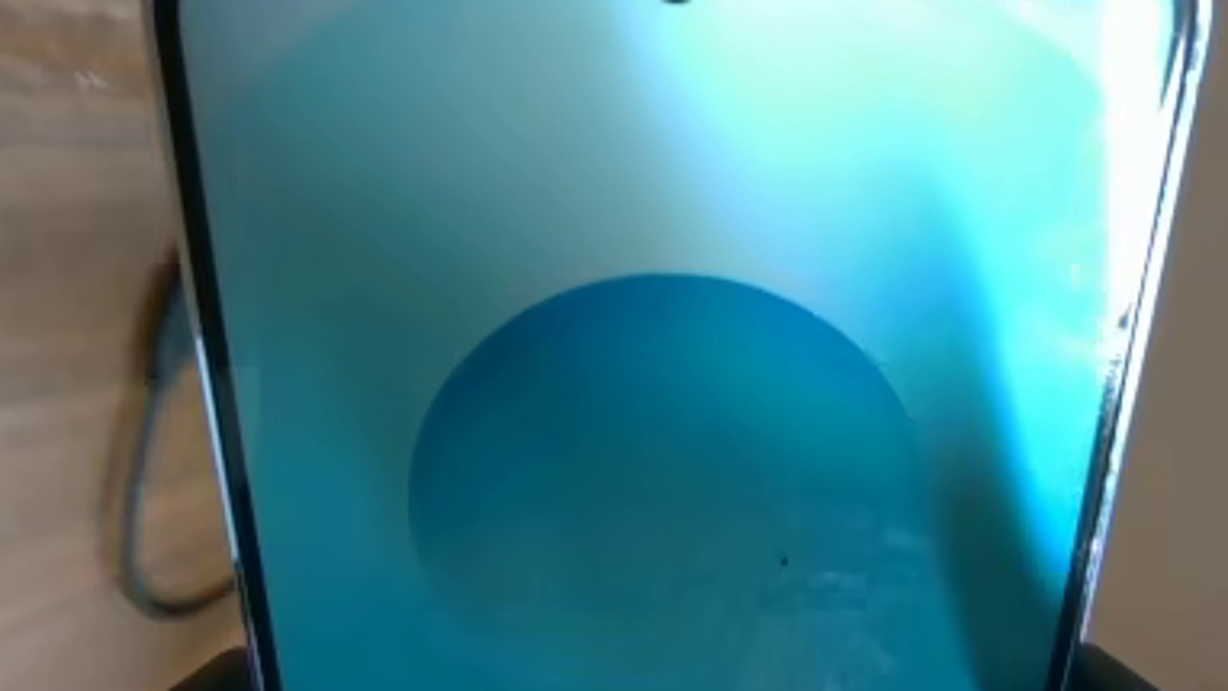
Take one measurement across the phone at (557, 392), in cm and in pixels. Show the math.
Actual size ≈ 6.9 cm
Edge pixels: (210, 392), (1133, 392)
Apparent size = 1133 - 210 = 923 px
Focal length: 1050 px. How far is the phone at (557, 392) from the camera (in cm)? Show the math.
Depth = focal length · actual size / apparent size = 1050 · 6.9 / 923 = 7.8 cm
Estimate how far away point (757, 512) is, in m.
0.082
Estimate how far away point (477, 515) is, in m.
0.081
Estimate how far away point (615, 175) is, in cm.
7.3
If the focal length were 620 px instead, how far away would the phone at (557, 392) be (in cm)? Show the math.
Depth = focal length · actual size / apparent size = 620 · 6.9 / 923 = 4.6 cm
